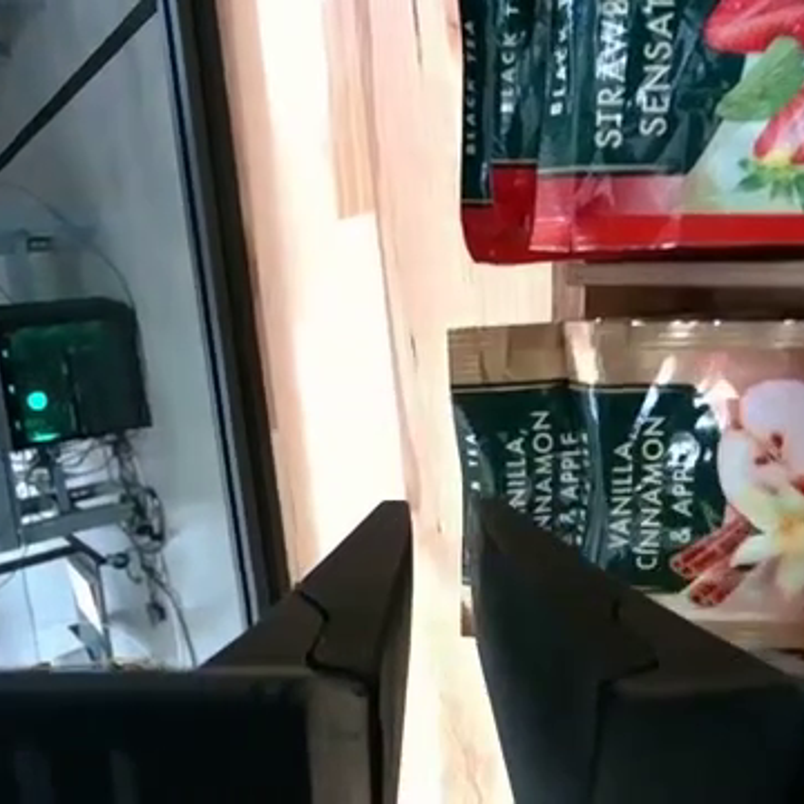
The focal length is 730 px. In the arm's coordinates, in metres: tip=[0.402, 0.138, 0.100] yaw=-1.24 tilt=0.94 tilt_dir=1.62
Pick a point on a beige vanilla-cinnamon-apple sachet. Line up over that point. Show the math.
Beige vanilla-cinnamon-apple sachet: at (731, 492)
Where the gripper would land: (606, 496)
Error right in the picture ≈ 0.018 m
Error up in the picture ≈ 0.002 m
Picture right, in the arm's axes = (cos(yaw), sin(yaw)) = (cos(-1.24), sin(-1.24)) = (0.325, -0.946)
Picture up, in the arm's axes = (-sin(yaw), cos(yaw)) = (0.946, 0.325)
Move = error right · picture right + error up · picture up = 0.018 · (0.325, -0.946) + 0.002 · (0.946, 0.325) = (0.008, -0.016) m
Target = tip + move = (0.402, 0.138) + (0.008, -0.016) = (0.410, 0.122) m
Length of the move = √(0.008² + (-0.016)²) = 0.018 m
Lined up before moving (within 0.02 m)? 0.018 < 0.02, so yes
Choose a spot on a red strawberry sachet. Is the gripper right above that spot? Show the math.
Red strawberry sachet: at (751, 112)
Where the gripper would land: (606, 496)
Error right in the picture ≈ 0.023 m
Error up in the picture ≈ 0.063 m
Picture right, in the arm's axes = (cos(yaw), sin(yaw)) = (cos(-1.24), sin(-1.24)) = (0.325, -0.946)
Picture up, in the arm's axes = (-sin(yaw), cos(yaw)) = (0.946, 0.325)
Move = error right · picture right + error up · picture up = 0.023 · (0.325, -0.946) + 0.063 · (0.946, 0.325) = (0.067, -0.001) m
Target = tip + move = (0.402, 0.138) + (0.067, -0.001) = (0.469, 0.137) m
Length of the move = √(0.067² + (-0.001)²) = 0.067 m
Lined up (within 0.02 m)? 0.067 ≥ 0.02, so no
